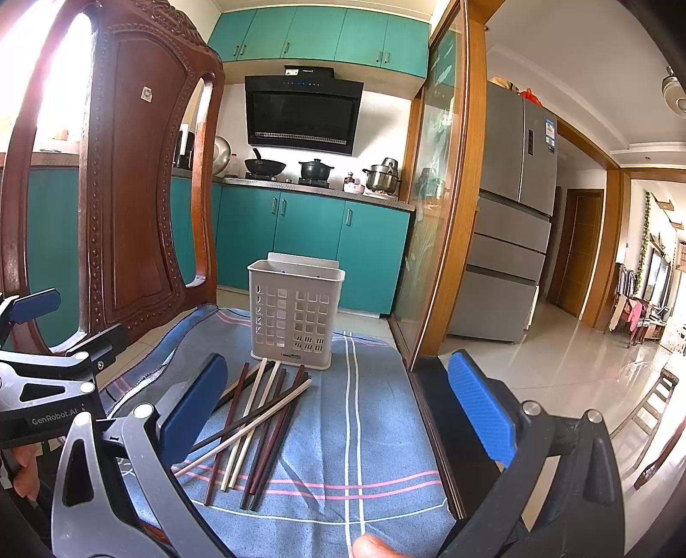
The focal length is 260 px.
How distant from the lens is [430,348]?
1.33 m

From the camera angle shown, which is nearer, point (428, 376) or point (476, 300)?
point (428, 376)

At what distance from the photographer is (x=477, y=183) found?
1.10 meters

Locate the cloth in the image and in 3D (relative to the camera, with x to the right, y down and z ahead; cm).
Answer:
[377,429], at (4.6, 17.7, 27.4)

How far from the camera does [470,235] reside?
3.935ft

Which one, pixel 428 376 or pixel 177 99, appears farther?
pixel 428 376

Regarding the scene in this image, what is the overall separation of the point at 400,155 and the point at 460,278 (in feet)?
3.97

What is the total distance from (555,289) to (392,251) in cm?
309.5

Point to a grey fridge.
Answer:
(509, 223)

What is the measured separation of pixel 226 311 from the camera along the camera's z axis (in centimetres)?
49.8

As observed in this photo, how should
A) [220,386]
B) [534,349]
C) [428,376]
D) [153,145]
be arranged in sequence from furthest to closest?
[534,349]
[428,376]
[153,145]
[220,386]

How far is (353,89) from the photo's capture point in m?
1.48

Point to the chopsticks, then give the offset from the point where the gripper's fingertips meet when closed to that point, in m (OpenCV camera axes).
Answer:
(253, 429), offset (-0.097, 0.133, 0.123)

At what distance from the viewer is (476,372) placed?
0.09 metres

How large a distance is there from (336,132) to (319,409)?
1942 millimetres

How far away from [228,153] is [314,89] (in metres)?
0.76

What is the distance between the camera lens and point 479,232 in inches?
55.59

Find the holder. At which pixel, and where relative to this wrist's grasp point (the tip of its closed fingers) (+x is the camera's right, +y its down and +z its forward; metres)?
(296, 315), offset (-0.062, 0.015, 0.243)

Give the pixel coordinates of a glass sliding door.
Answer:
(433, 214)

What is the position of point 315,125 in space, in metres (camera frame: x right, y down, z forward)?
(-0.176, -1.159, 1.742)

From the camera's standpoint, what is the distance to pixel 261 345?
15.37 inches

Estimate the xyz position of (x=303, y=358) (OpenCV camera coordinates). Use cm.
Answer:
(-5.4, 12.1, 39.1)
